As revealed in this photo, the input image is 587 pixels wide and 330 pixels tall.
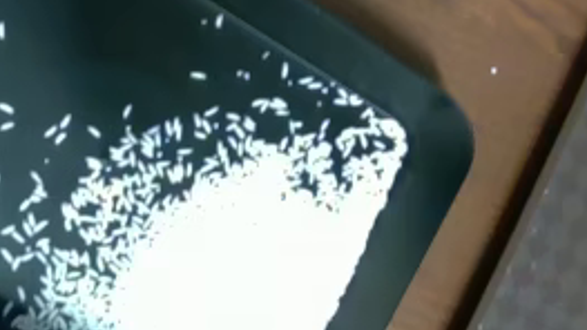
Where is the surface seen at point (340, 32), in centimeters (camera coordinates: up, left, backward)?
(6.1, -2.0, -34.3)

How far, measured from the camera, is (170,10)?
320 mm

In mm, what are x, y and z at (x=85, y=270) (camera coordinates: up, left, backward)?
(-46, 91, -309)

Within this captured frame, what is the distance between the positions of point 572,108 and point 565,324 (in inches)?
4.37

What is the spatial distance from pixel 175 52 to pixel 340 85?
0.08m

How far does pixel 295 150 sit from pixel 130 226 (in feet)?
0.27

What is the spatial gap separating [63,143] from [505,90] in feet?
0.71

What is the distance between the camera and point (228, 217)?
12.96 inches

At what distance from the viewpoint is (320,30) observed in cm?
34.2

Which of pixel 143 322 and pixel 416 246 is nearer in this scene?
pixel 143 322

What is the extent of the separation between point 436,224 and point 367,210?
0.04m

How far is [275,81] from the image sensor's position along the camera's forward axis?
33.6 cm

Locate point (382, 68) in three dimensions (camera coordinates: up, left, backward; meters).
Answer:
(0.045, -0.041, -0.352)

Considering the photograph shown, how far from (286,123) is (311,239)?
5.5 centimetres

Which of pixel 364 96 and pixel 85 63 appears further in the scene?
pixel 364 96

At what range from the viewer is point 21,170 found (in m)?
0.30

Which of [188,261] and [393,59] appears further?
[393,59]

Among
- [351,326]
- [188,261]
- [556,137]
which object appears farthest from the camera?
[556,137]

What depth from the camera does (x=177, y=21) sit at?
1.053 feet

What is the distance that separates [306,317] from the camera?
34.2cm

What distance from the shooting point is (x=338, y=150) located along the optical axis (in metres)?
0.35

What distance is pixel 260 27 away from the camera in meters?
0.33

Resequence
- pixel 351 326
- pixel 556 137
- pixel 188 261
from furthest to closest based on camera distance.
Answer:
pixel 556 137 > pixel 351 326 > pixel 188 261
